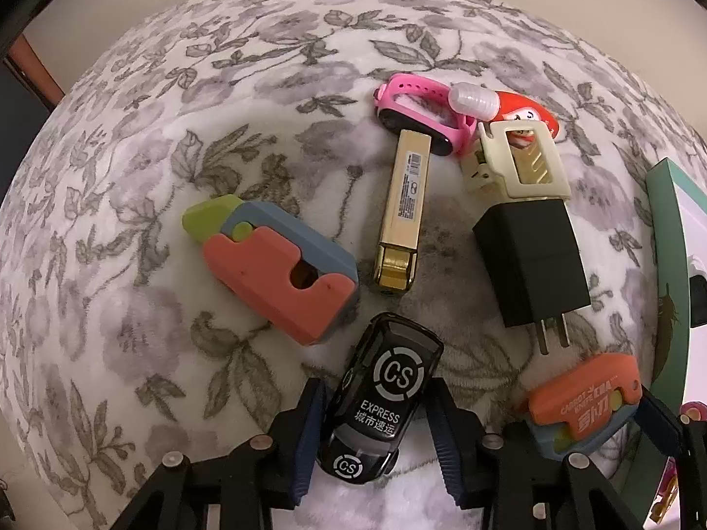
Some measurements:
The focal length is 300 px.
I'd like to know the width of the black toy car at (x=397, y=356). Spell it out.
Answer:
one inch
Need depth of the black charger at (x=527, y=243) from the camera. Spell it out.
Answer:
four inches
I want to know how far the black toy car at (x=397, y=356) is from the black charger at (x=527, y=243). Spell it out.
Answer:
three inches
